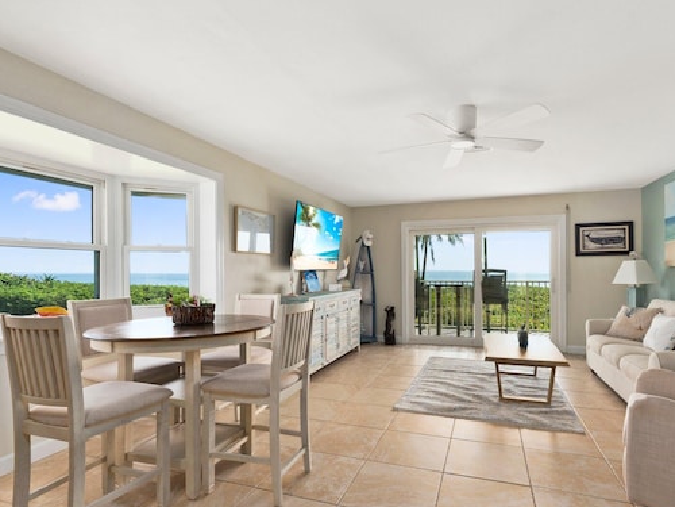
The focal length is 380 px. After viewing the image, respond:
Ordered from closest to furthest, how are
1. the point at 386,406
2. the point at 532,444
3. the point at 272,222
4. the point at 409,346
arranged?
the point at 532,444 → the point at 386,406 → the point at 272,222 → the point at 409,346

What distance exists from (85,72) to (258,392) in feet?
6.55

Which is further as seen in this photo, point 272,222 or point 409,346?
point 409,346

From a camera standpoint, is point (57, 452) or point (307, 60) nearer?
point (307, 60)

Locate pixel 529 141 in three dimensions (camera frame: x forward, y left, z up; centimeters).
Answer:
(256, -133, 77)

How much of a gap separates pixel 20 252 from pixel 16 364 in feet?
4.91

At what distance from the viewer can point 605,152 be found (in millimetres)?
3389

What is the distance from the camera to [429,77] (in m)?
2.17

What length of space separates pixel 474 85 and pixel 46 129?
2463 mm

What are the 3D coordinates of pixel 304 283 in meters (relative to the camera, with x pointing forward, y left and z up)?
(4.80, 0.39, -0.38)

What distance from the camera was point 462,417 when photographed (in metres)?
2.90

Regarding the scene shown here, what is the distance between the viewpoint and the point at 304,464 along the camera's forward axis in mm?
2208

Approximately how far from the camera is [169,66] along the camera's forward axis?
219cm

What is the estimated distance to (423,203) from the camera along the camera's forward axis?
6.01 meters

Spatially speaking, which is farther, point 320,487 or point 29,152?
point 29,152

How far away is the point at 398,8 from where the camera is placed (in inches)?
64.0

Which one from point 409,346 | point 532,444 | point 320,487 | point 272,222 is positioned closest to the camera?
point 320,487

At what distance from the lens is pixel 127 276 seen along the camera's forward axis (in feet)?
11.1

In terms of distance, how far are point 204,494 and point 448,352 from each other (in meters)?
3.95

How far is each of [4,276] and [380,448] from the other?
2712mm

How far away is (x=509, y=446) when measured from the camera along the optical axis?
240 cm

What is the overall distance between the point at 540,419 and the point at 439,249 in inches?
137

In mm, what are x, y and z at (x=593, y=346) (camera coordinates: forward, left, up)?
(3825, -2716, -988)
